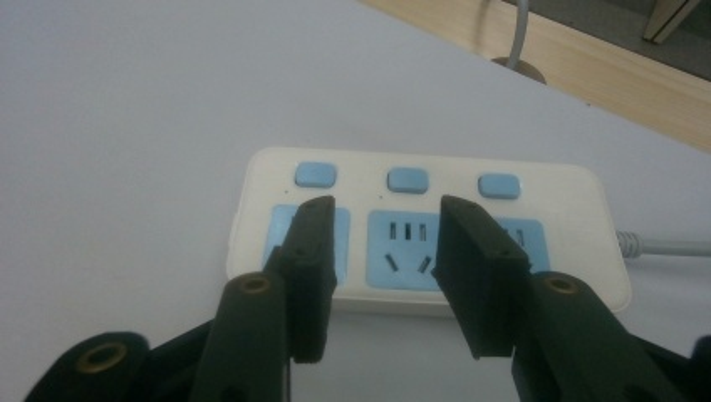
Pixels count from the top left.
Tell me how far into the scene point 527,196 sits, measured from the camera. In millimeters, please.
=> 164
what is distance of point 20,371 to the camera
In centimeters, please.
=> 15.3
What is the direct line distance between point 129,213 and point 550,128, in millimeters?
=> 244
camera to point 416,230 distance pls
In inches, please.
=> 6.1
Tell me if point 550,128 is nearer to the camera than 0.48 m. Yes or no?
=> Yes.
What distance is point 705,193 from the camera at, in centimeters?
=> 20.3
